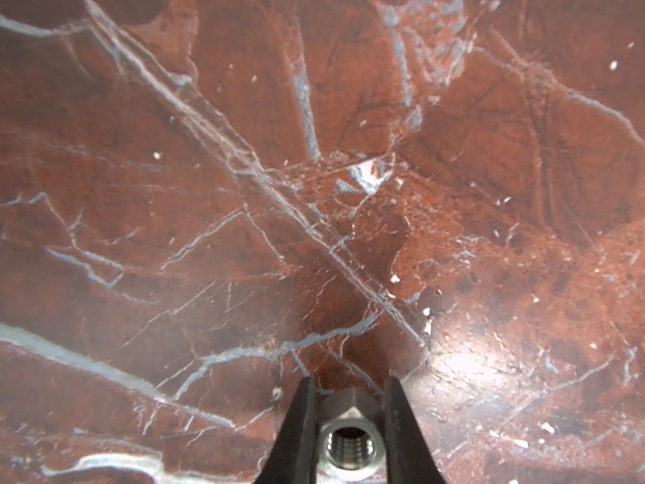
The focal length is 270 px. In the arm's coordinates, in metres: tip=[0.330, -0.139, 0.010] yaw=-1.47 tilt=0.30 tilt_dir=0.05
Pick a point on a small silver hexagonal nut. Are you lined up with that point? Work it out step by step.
Small silver hexagonal nut: pixel (350, 442)
Going straight down, the gripper lands at: (356, 398)
Error right in the image ≈ -0.002 m
Error up in the image ≈ -0.016 m
Image right, in the arm's axes = (cos(yaw), sin(yaw)) = (cos(-1.47), sin(-1.47)) = (0.101, -0.995)
Image up, in the arm's axes = (-sin(yaw), cos(yaw)) = (0.995, 0.101)
Move = error right * image right + error up * image up = -0.002 * (0.101, -0.995) + (-0.016) * (0.995, 0.101) = (-0.016, 0.000) m
New position = tip + move = (0.330, -0.139) + (-0.016, 0.000) = (0.314, -0.139) m
Distance to move = sqrt((-0.016)^2 + 0.000^2) = 0.016 m
Lined up (within 0.02 m)? 0.016 < 0.02, so yes
